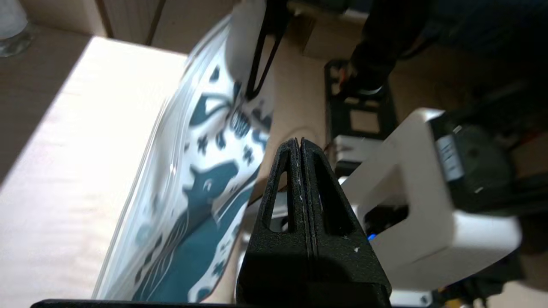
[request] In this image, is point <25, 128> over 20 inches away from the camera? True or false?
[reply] false
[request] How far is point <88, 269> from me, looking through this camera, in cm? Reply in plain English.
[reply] From where the picture was taken, point <88, 269> is about 22.0 centimeters away.
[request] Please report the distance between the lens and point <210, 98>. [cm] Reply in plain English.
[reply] Point <210, 98> is at a depth of 18.1 centimeters.
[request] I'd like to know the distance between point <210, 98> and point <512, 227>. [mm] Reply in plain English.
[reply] The distance from point <210, 98> to point <512, 227> is 253 millimeters.
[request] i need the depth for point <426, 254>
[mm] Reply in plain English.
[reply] Relative to the camera, point <426, 254> sits at a depth of 244 millimeters.
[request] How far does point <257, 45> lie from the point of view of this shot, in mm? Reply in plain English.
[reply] The camera is separated from point <257, 45> by 202 millimeters.
